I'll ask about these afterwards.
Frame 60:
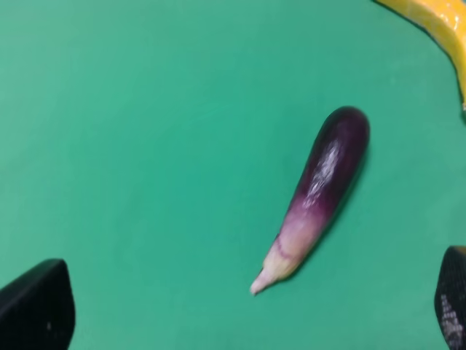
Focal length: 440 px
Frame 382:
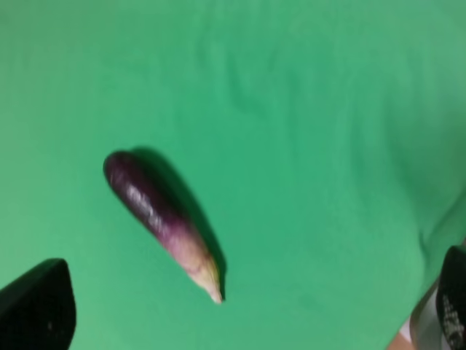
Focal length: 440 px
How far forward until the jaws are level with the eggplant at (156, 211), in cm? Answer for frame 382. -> About 24.3 centimeters, forward only.
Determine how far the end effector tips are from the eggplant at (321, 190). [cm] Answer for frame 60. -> The fingertips are 22.7 centimeters from the eggplant at (321, 190).
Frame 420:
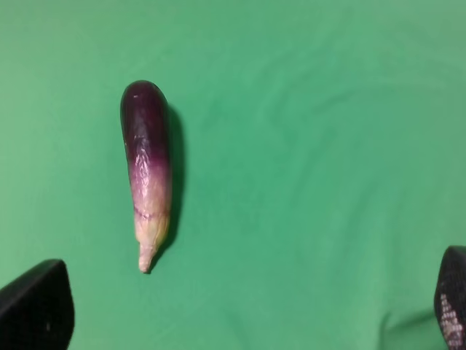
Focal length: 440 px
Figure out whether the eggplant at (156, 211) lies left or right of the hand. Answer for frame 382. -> Left, judging by the image.
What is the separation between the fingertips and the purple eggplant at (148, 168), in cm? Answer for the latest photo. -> 24.3 centimeters from the fingertips.
